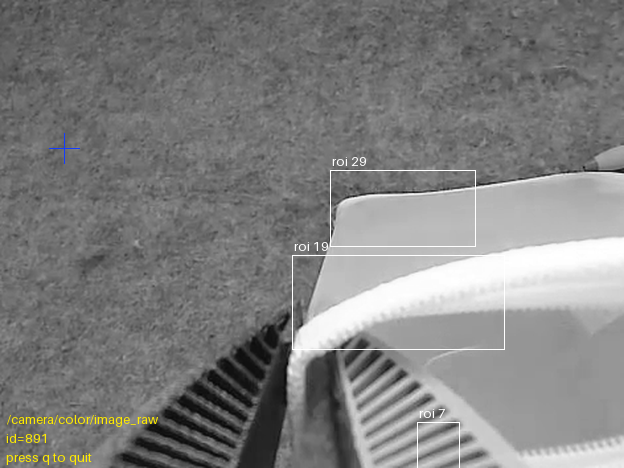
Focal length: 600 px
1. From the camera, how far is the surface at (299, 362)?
roughly 115mm
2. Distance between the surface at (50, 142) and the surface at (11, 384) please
roughly 137mm
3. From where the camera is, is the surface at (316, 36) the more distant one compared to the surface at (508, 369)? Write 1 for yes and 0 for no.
1
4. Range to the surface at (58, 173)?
roughly 340mm
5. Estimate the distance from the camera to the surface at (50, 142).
roughly 350mm
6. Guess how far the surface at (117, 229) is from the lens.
roughly 321mm
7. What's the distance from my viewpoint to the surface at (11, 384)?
roughly 301mm
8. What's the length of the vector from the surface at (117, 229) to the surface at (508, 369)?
roughly 208mm
